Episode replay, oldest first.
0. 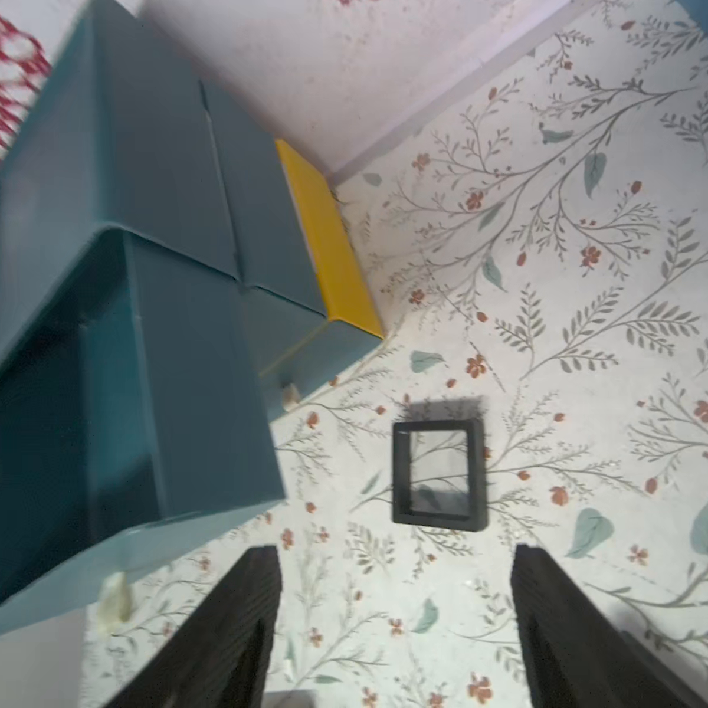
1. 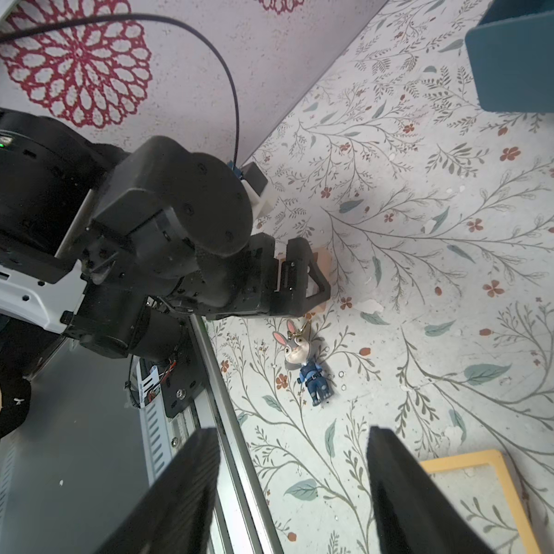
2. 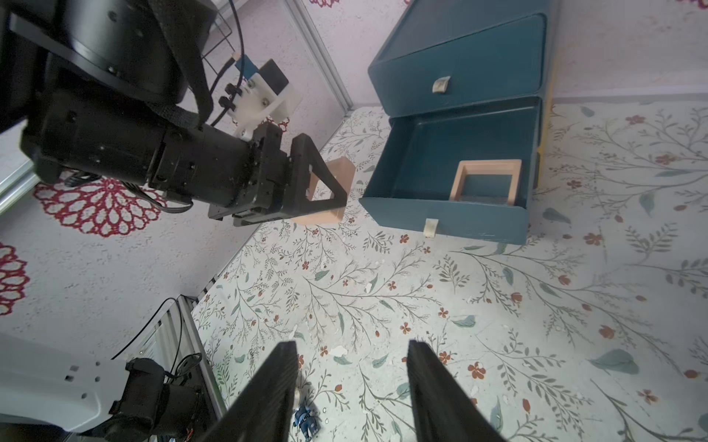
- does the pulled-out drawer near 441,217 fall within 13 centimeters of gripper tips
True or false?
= False.
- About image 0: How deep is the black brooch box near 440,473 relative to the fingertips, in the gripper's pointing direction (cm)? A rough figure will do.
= 17
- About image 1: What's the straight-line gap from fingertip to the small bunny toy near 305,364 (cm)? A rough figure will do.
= 22
